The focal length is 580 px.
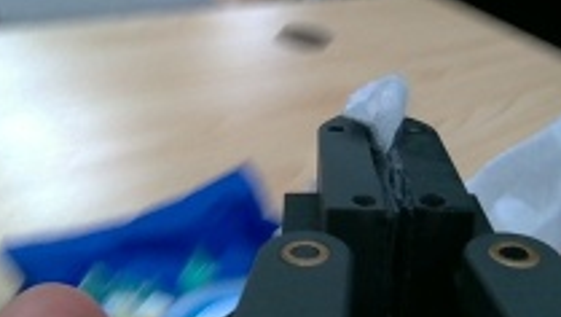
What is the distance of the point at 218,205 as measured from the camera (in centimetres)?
25.4

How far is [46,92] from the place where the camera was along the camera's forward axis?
0.38 metres

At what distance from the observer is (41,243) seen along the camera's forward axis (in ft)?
0.77

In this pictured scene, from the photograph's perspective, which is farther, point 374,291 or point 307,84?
point 307,84

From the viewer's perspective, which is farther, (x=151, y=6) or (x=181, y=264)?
(x=151, y=6)

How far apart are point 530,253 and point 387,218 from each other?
0.065ft

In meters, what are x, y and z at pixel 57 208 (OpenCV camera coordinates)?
(-0.109, 0.024, 0.291)

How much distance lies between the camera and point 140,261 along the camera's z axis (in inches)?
9.49

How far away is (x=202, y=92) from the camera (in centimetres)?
41.1

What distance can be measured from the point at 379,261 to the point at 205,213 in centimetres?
17.7

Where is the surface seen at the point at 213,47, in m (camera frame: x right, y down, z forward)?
(-0.054, -0.091, 0.477)

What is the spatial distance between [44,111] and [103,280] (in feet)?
0.57

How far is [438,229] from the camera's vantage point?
0.262 ft

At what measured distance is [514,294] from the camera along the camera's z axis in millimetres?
63

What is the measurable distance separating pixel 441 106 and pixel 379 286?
0.39 meters

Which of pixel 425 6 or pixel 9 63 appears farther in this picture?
pixel 425 6

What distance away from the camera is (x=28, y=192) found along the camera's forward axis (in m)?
0.30

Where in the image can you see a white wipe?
[382,106]
